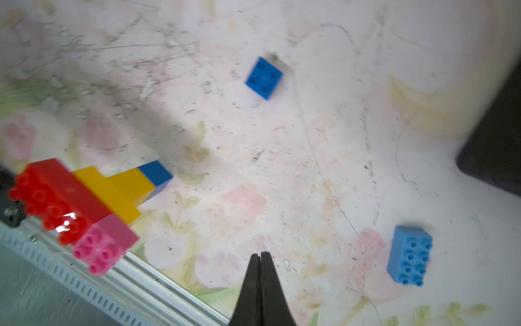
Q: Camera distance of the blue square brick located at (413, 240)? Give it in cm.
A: 21.4cm from the camera.
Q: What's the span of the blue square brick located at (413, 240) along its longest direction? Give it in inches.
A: Best guess, 2.7in.
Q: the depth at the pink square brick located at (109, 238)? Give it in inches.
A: The depth is 5.7in.
